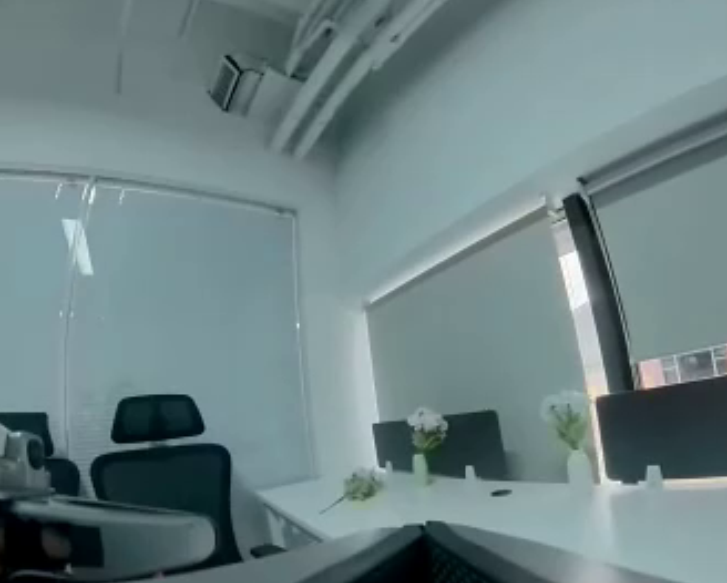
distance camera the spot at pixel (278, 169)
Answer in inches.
85.3in
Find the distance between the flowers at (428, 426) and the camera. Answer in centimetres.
108.0cm
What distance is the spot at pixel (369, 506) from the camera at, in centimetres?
92.0cm
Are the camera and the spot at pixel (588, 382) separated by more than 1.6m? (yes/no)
No
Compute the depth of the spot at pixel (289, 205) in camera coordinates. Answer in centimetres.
210.5cm
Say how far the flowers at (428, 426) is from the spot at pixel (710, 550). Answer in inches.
35.8in
